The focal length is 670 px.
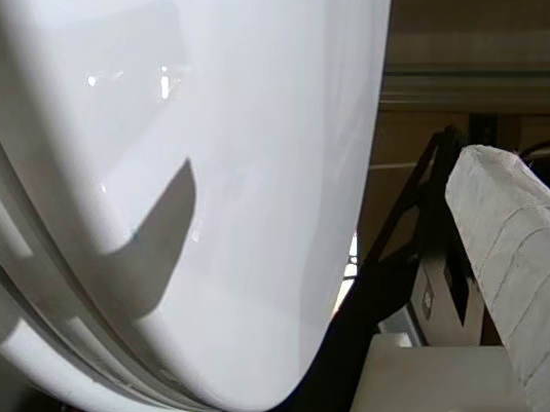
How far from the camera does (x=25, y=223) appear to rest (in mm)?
135

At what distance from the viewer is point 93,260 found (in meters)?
0.146

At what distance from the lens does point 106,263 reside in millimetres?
147

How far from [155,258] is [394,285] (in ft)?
1.101

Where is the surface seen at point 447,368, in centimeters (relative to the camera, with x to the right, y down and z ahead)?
(9.5, 9.3, 40.7)

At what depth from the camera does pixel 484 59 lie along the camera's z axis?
1.247m

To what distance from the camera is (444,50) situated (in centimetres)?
128.2

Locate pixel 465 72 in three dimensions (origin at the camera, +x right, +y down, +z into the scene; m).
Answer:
(0.319, -0.233, 1.251)

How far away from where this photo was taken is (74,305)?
156mm

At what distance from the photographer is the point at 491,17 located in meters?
1.616

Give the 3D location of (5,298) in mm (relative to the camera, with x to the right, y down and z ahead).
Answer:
(-64, 22, 151)

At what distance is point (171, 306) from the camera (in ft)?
0.565

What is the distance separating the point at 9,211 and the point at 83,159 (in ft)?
0.066

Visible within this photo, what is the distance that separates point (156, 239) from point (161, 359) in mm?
40

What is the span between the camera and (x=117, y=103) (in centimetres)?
13.7
